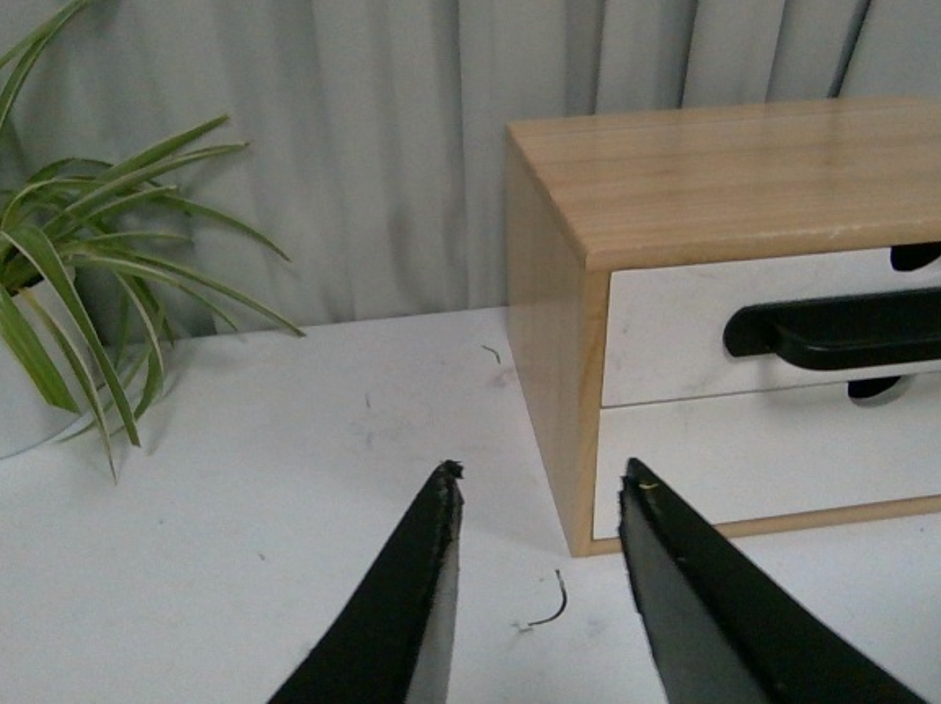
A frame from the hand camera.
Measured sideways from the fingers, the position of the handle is 7.7 inches right.
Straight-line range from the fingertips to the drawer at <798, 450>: 13.0 inches.
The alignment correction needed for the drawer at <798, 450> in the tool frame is 7.3 inches right and 7.1 inches down.
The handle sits 12.0 inches from the camera.
